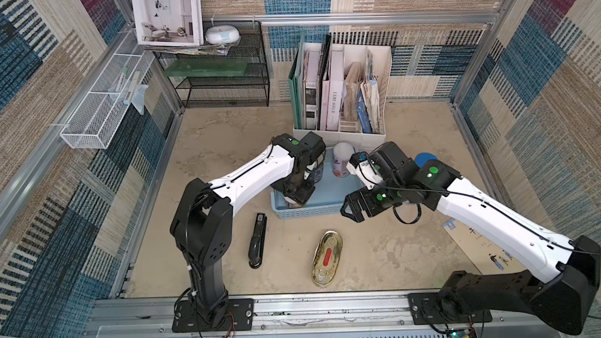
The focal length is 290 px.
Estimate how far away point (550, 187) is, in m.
0.798
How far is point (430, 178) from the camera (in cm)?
52.7
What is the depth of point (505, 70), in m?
0.964
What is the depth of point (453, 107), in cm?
124.3
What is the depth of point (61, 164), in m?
0.677
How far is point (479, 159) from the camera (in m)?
1.102
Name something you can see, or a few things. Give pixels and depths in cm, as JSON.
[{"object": "white round device", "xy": [219, 35], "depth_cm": 86.9}, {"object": "black wire shelf", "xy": [229, 67], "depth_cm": 104.8}, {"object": "pink book", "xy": [332, 98], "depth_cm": 97.7}, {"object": "green tray on shelf", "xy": [218, 67], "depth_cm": 104.1}, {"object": "black stapler", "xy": [256, 249], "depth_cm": 81.6}, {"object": "green folder", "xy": [296, 78], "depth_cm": 86.7}]
